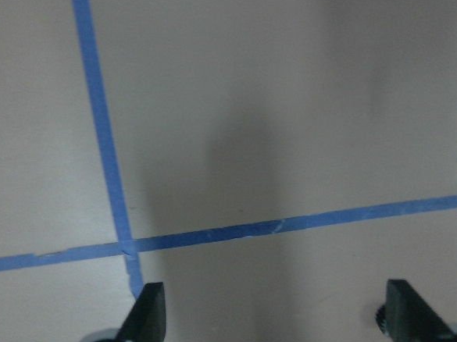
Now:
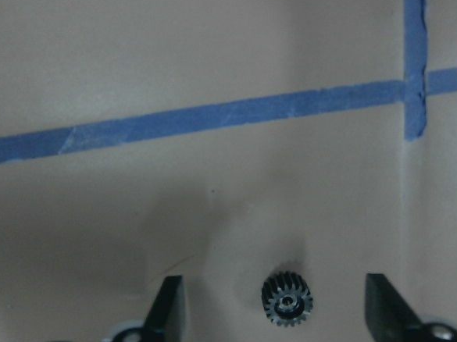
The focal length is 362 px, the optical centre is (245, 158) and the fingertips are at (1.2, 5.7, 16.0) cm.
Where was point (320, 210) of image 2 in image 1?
[415, 268]
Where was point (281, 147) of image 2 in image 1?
[395, 231]
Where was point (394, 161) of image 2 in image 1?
out of view
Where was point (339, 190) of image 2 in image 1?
[427, 256]
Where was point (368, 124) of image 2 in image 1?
[447, 218]
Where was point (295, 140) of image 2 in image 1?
[404, 227]
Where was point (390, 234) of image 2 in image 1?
[456, 283]
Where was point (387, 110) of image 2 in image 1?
out of view
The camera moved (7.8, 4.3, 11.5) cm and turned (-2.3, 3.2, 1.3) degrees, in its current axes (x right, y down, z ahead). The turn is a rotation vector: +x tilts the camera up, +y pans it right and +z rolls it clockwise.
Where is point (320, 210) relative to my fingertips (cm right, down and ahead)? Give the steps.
Same point in image 1: (415, 268)
Lens distortion: small
Corrected for the turn = (415, 268) rotated by (2.3, -3.2, -1.3) degrees = (391, 246)
Shift in x = 391 − 320 = 71 px
Pixels from centre = 391 − 245 = 146 px
Depth = (focal length × move right − pixels from centre × move ahead) ÷ shift = (362 × 7.8 − 146 × 11.5) ÷ 71 = (2823.6 − 1679) ÷ 71 = 1144.6 ÷ 71 = 16.1 cm
Right of the camera = (x − centre x) × depth ÷ focal length = (320 − 245) × 16.1 ÷ 362 = 3.3 cm
Down from the camera = (y − centre y) × depth ÷ focal length = (210 − 158) × 16.1 ÷ 362 = 2.3 cm
Offset = (right, down, depth) − fingertips = (3.3, 2.3, 16.1) − (1.2, 5.7, 16.0) = (2.1, -3.4, 0.1) cm
Between the fingers? no
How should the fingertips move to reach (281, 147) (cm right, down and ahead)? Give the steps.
Same point in image 1: (395, 231)
Lens distortion: small
Corrected for the turn = (395, 231) rotated by (2.3, -3.2, -1.3) degrees = (372, 212)
Shift in x = 372 − 281 = 91 px
Pixels from centre = 372 − 245 = 127 px
Depth = (focal length × move right − pixels from centre × move ahead) ÷ shift = (362 × 7.8 − 127 × 11.5) ÷ 91 = (2823.6 − 1460.5) ÷ 91 = 1363.1 ÷ 91 = 15.0 cm
Right of the camera = (x − centre x) × depth ÷ focal length = (281 − 245) × 15.0 ÷ 362 = 1.5 cm
Down from the camera = (y − centre y) × depth ÷ focal length = (147 − 158) × 15.0 ÷ 362 = -0.5 cm
Offset = (right, down, depth) − fingertips = (1.5, -0.5, 15.0) − (1.2, 5.7, 16.0) = (0.3, -6.2, -1.0) cm
Between the fingers? no
